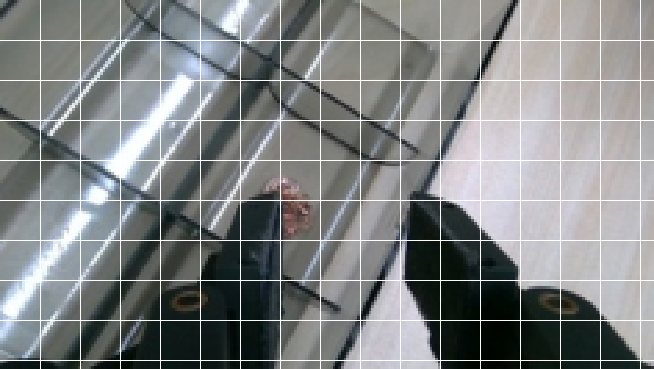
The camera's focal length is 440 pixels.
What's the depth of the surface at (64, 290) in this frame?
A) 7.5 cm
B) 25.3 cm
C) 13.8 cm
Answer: C
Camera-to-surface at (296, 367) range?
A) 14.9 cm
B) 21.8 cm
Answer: A
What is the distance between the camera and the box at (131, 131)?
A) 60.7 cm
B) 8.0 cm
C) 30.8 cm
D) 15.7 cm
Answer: D
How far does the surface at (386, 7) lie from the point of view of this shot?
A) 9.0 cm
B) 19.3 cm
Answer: B
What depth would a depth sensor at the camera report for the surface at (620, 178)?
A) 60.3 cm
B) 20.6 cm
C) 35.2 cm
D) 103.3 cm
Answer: B
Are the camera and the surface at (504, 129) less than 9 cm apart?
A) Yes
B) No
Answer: B
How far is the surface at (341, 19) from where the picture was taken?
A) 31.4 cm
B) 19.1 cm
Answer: B
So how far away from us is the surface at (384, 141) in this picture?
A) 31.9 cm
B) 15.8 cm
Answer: B
